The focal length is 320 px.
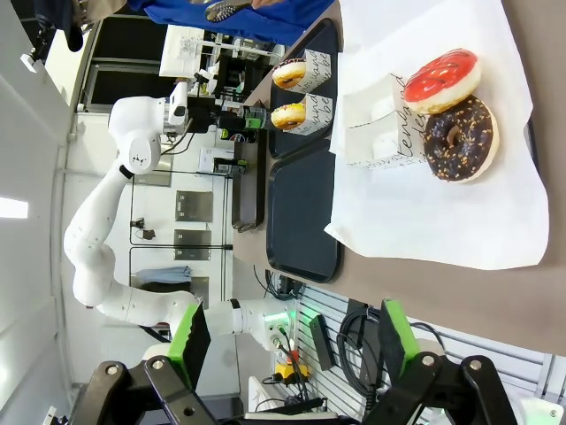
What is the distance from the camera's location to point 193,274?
4.232 m

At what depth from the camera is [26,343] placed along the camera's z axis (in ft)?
8.055

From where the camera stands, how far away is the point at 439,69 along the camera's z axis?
0.875 feet

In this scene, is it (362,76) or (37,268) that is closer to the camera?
(362,76)

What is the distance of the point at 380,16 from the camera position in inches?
15.78

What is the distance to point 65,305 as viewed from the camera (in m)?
3.546

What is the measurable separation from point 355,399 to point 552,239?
62.4cm

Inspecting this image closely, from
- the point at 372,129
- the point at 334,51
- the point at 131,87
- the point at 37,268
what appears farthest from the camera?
the point at 131,87

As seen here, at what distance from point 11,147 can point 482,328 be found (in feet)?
11.139

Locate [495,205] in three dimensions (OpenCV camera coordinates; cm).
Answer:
(20.9, -1.6, 26.2)

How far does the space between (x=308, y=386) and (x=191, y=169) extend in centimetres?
376.7

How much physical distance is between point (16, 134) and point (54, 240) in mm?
1532

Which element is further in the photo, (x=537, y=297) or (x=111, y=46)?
(x=111, y=46)

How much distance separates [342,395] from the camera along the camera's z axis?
2.412ft

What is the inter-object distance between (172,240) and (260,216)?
3525 millimetres

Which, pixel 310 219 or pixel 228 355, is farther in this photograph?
pixel 228 355

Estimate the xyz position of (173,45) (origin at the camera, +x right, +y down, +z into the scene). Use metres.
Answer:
(-1.040, -1.761, 2.771)

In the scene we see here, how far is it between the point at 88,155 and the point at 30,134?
1204mm

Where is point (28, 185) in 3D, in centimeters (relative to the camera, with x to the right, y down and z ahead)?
(-259.7, -38.6, 263.7)

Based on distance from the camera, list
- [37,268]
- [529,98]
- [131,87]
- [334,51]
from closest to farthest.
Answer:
[529,98]
[334,51]
[37,268]
[131,87]

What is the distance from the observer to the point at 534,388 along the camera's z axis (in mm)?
301

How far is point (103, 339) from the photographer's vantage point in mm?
3731

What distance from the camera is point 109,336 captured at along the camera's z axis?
3757mm
